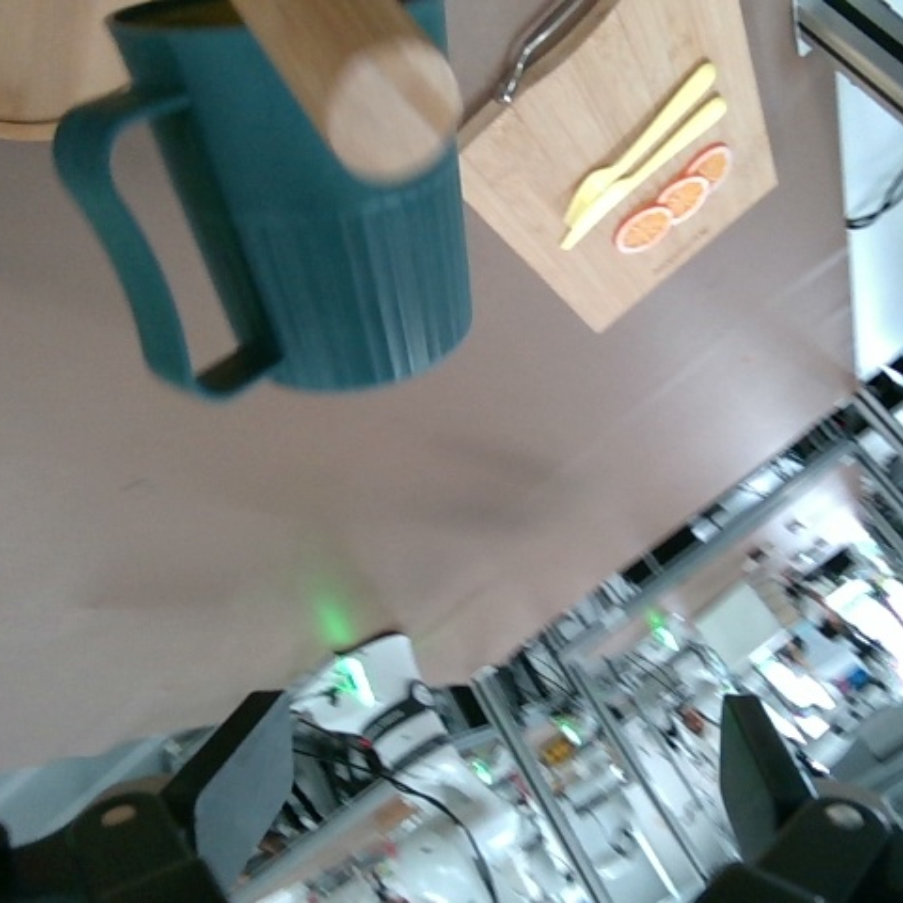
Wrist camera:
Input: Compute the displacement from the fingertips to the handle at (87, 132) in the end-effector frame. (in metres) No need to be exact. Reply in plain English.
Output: 0.09 m to the left, 0.13 m up and 0.01 m forward from the fingertips.
